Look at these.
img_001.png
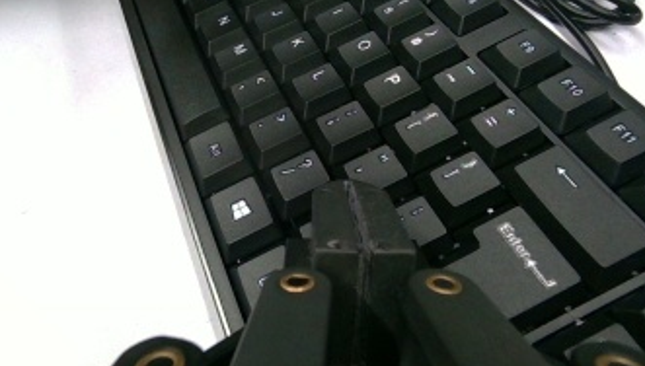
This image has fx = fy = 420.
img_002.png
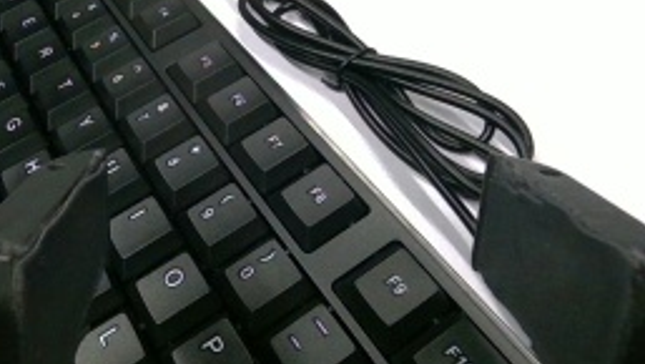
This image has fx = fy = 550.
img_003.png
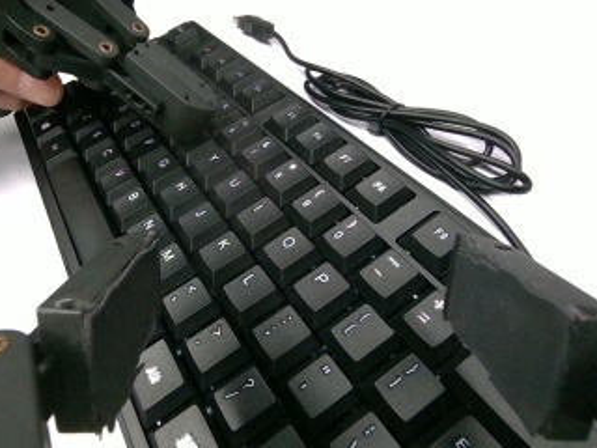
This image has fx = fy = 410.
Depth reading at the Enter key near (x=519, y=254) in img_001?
101 mm
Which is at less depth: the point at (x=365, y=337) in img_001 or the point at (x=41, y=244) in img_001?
the point at (x=365, y=337) in img_001
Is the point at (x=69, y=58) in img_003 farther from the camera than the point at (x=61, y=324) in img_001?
yes
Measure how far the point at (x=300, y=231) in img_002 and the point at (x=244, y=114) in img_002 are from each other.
38 mm
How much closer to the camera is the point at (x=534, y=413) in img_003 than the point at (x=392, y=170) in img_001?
46 mm
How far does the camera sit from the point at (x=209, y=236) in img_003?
150 mm
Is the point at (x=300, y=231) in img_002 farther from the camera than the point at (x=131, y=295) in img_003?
yes
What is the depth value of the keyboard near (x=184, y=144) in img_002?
143 mm
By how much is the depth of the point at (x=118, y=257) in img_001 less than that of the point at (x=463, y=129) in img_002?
34 mm
